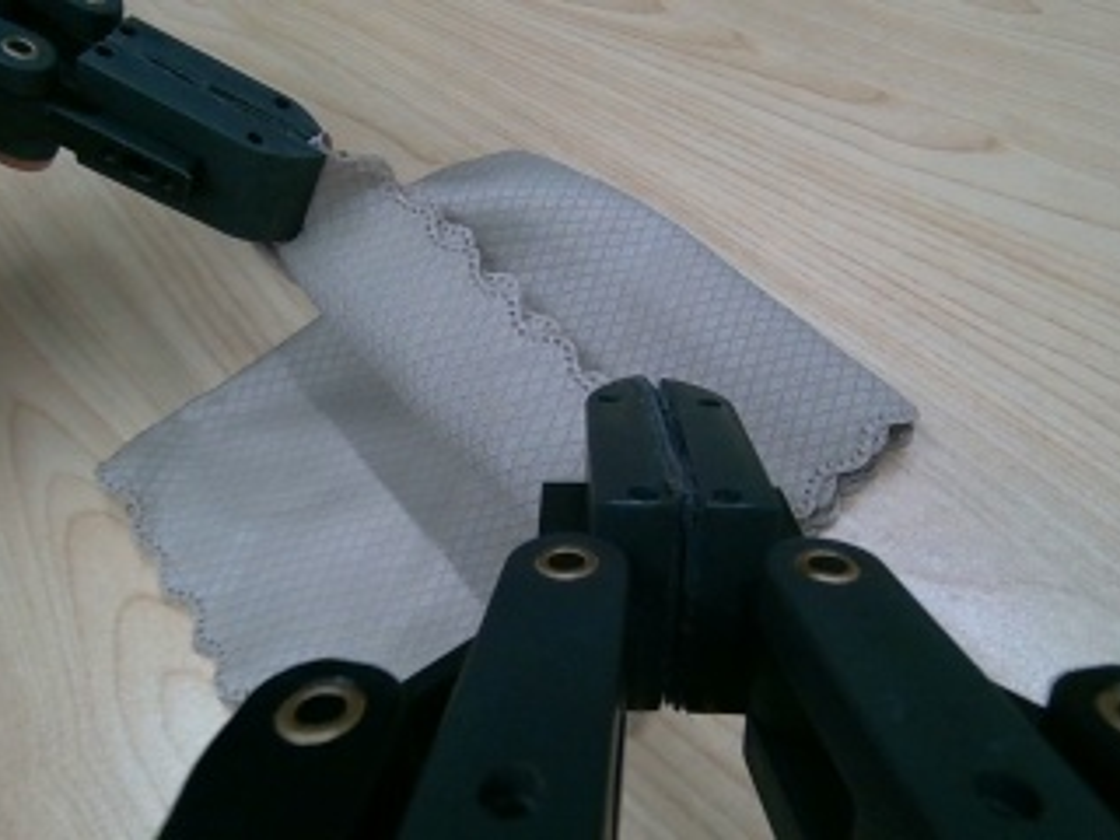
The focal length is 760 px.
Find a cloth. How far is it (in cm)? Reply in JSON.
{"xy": [330, 488], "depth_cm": 16.7}
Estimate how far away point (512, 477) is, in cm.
10.8
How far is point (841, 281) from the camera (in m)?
0.177
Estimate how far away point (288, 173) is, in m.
0.140
